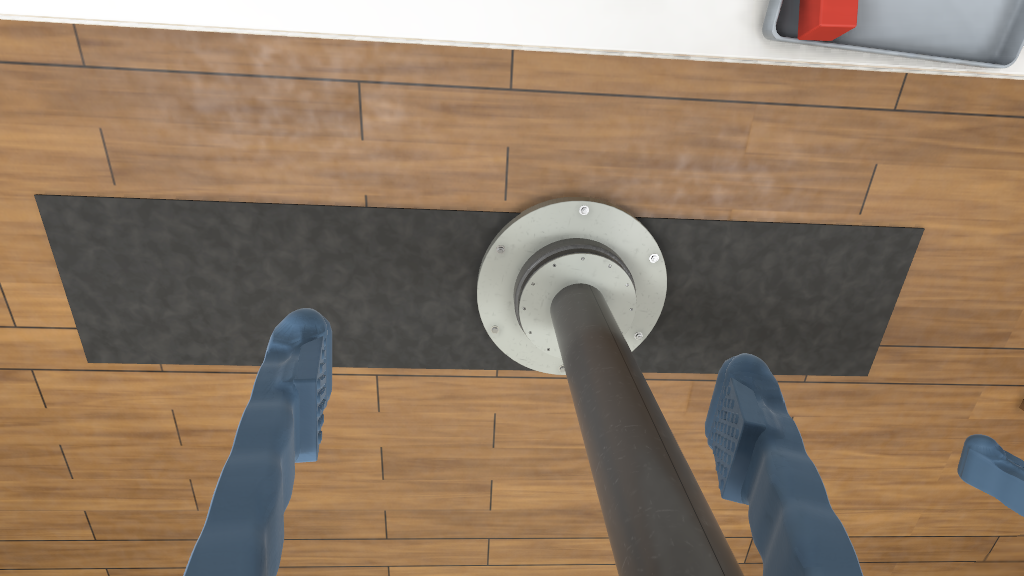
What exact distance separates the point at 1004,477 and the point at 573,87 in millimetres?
1170

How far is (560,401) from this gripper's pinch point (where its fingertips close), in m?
1.543

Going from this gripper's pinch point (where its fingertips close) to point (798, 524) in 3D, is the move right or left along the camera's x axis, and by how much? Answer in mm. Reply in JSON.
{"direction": "right", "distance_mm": 53}

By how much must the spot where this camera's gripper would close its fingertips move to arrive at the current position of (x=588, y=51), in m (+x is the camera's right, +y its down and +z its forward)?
(0.070, -0.259, 0.332)

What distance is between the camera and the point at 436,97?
128.3 cm

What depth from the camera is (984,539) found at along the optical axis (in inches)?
80.41

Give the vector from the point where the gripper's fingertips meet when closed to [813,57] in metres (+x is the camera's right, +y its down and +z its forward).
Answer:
(0.259, -0.229, 0.279)

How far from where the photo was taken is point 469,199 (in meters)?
1.391

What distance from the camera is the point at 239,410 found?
1.624 meters

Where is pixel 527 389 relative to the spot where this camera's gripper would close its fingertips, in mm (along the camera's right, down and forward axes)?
(45, 293, 1473)

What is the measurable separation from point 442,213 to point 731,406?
50.76 inches

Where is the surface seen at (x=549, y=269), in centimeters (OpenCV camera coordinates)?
(9.6, -4.7, 133.3)

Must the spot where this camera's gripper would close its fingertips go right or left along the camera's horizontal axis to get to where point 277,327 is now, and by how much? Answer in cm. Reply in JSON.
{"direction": "left", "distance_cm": 7.4}

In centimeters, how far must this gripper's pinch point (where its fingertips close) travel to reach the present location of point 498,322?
132.2

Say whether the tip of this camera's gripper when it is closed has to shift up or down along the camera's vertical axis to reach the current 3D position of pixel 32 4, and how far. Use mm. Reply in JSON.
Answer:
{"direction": "up", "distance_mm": 251}

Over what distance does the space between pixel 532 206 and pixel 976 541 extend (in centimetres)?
224.3

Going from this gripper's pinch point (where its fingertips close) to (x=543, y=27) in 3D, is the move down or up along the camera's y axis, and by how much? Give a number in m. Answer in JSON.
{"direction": "up", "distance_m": 0.245}

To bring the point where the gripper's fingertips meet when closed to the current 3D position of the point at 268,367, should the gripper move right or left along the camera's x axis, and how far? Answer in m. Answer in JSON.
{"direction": "left", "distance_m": 0.069}

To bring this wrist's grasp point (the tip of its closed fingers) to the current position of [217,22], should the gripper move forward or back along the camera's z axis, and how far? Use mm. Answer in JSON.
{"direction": "forward", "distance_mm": 245}

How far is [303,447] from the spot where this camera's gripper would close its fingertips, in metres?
0.071
